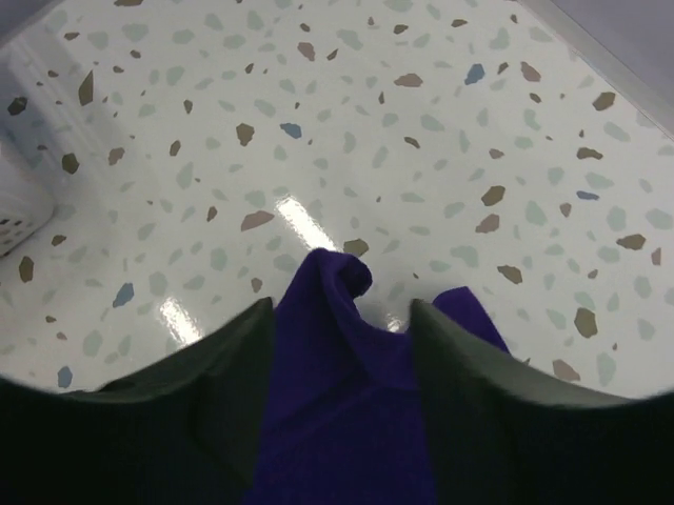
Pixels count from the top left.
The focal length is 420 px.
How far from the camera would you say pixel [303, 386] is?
29.5 centimeters
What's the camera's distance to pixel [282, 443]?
29.2 centimeters
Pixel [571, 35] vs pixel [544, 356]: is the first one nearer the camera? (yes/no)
no
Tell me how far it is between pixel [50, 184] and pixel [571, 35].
44.8 centimeters
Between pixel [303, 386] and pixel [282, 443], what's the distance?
4.3 centimeters
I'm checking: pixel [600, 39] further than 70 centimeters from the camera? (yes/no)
no
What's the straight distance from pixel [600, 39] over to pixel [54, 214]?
47.0 centimeters
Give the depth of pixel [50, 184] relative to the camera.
33.6 centimeters
